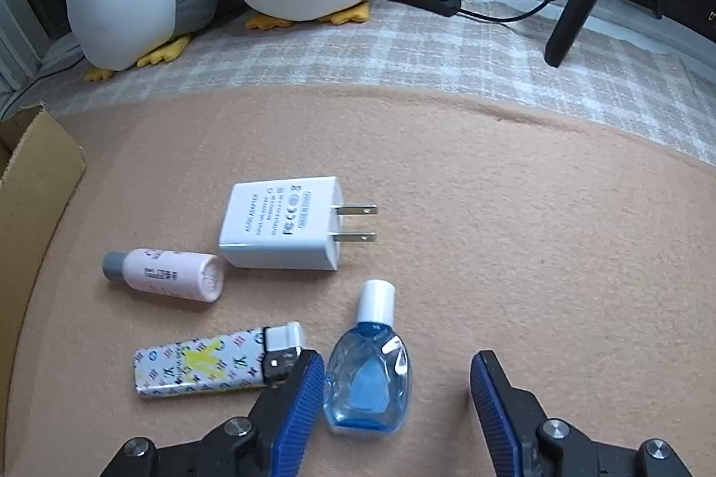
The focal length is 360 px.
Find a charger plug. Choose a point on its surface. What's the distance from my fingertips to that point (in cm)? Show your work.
Where the fingertips would meet: pixel (398, 364), depth ≈ 12.9 cm
Charger plug: pixel (276, 223), depth ≈ 13.5 cm
Forward = object depth - fingertip depth = 13.5 - 12.9 = 0.6 cm
Right of the fingertips ≈ -4.8 cm
Down from the fingertips ≈ -5.3 cm
Distance = √(forward² + right² + down²) = √(0.6² + (-4.8)² + (-5.3)²) = 7.2 cm
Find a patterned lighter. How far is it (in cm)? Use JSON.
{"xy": [259, 356], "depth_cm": 12.7}
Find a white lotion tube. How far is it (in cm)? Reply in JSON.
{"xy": [166, 273], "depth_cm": 13.2}
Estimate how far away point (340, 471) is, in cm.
11.9
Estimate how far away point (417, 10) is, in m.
0.240
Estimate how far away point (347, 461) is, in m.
0.121
